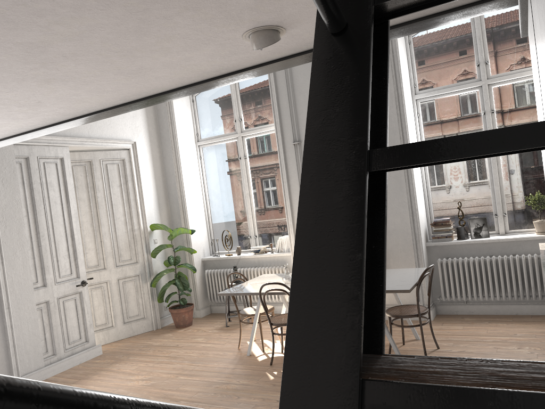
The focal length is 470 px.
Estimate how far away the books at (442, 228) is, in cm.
615.3
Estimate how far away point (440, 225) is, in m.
6.143
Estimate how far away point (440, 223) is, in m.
6.144
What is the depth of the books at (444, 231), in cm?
615.7
